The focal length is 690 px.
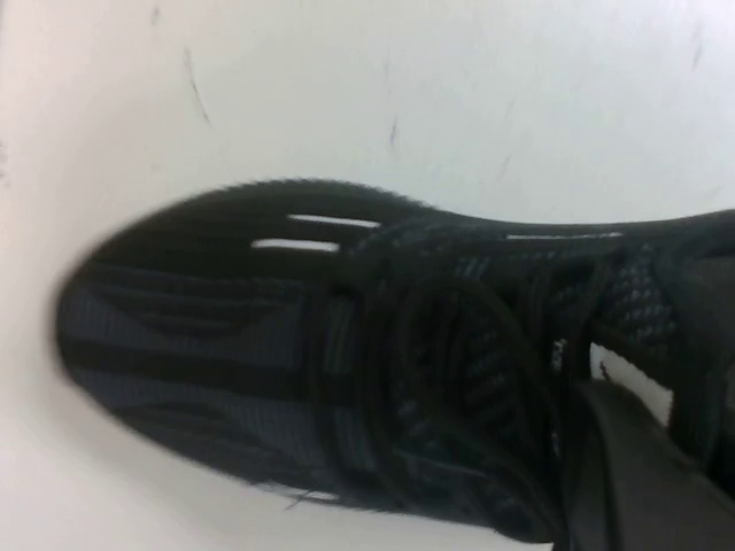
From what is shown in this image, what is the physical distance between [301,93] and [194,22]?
0.041m

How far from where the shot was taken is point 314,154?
23.2cm

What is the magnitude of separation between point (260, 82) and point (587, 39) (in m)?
0.108

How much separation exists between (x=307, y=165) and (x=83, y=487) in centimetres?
13.6

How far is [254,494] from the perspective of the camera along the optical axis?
0.798 feet

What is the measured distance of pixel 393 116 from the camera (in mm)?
231

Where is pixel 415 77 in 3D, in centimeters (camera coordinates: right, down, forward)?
(1.7, -6.9, 23.0)

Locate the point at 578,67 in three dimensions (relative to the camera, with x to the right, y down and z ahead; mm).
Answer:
(71, -72, 229)

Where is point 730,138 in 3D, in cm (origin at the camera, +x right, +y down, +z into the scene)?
(12.2, -4.9, 23.2)

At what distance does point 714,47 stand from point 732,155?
0.117 feet

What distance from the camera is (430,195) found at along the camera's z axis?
0.234m

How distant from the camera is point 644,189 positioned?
0.234 metres

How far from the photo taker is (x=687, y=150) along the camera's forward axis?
23.3 cm

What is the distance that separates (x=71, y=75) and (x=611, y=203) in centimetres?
18.4

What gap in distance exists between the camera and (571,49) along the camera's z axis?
229 mm

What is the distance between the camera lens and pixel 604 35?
0.749 ft

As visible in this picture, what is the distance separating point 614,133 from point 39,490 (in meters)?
0.232

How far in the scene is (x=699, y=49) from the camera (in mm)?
229
